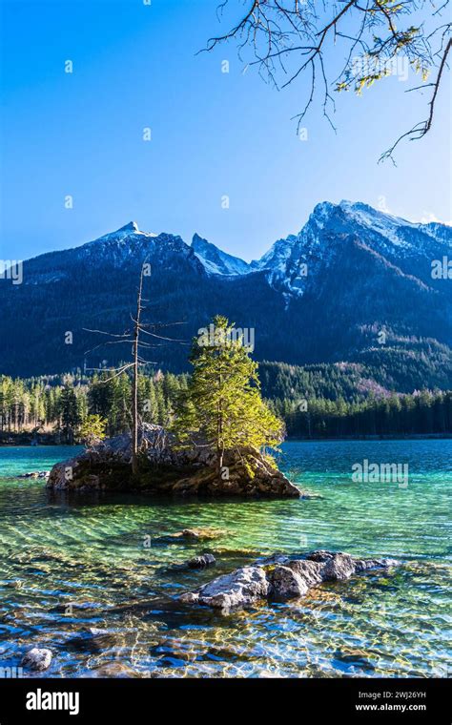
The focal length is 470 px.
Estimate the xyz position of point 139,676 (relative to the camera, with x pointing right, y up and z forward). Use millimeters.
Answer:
(-1242, -4522, 6766)

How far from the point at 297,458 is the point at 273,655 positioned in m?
65.6

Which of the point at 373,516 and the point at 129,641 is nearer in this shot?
the point at 129,641

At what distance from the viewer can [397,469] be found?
51.5m

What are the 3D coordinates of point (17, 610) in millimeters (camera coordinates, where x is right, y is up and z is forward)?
(-4248, -5045, 9586)

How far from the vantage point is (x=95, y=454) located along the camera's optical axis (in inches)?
1373

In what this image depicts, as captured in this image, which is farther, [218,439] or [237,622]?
[218,439]

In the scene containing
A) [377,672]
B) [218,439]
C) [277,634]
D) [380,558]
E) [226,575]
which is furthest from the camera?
[218,439]

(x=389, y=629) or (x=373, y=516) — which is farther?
(x=373, y=516)

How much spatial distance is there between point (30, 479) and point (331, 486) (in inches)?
1012

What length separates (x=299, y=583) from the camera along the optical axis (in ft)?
35.4

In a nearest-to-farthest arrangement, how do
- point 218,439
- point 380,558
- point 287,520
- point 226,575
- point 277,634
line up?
point 277,634 → point 226,575 → point 380,558 → point 287,520 → point 218,439

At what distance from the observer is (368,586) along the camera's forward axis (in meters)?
10.9

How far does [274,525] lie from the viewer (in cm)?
1945

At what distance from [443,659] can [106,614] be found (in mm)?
6065

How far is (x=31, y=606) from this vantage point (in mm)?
9805

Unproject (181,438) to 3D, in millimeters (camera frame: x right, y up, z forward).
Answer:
(-2882, -4928, 30562)

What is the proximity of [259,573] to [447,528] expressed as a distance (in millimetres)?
10551

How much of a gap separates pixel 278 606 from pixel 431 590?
3.62m

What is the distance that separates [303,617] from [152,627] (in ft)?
9.55

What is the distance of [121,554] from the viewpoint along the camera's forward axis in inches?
569

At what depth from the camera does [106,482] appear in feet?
110

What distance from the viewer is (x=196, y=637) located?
814 centimetres
